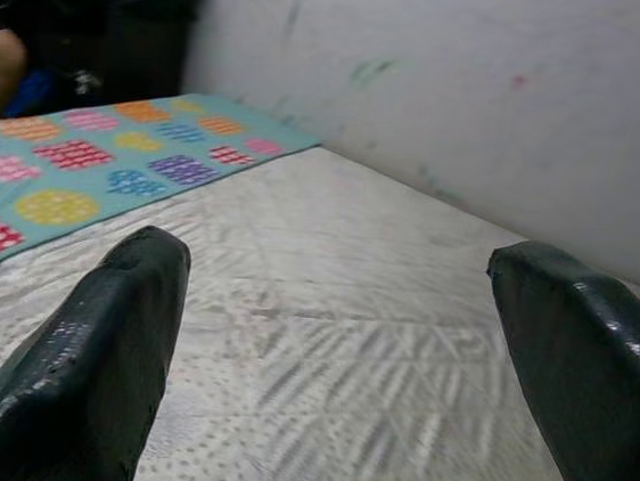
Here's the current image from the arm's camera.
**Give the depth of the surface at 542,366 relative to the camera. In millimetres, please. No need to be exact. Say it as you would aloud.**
Eighty-six millimetres

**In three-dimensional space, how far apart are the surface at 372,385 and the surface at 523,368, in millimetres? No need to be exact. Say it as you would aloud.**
Five hundred ninety-nine millimetres

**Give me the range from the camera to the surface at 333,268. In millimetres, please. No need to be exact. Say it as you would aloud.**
Nine hundred six millimetres

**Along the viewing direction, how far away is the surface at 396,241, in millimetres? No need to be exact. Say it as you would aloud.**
One thousand ninety-six millimetres

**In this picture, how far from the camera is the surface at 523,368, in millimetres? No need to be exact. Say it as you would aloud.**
Ninety-four millimetres

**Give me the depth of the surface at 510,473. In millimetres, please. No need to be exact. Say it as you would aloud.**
Six hundred nine millimetres

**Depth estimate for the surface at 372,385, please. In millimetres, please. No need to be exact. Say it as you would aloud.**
Six hundred sixty-five millimetres

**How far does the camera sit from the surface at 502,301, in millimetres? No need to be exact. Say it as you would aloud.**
One hundred two millimetres

